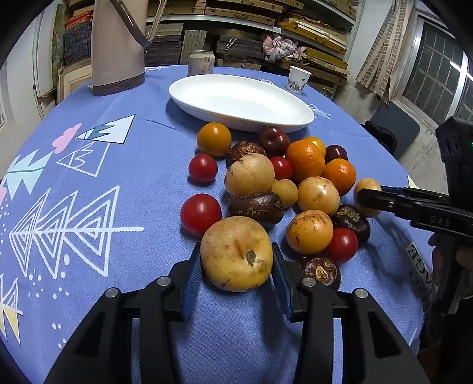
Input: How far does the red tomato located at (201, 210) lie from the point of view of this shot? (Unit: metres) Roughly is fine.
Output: 0.12 metres.
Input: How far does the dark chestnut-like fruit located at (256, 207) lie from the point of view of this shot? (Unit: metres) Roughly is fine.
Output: 0.13 metres.
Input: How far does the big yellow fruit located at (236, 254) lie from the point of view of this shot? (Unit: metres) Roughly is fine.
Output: 0.09 metres.
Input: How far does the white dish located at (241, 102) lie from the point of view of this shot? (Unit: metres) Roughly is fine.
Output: 0.32 metres.
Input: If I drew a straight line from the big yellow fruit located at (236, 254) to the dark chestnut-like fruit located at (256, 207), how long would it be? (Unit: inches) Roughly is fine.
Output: 2 inches.
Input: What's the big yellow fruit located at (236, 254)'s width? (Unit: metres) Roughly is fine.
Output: 0.04 metres.
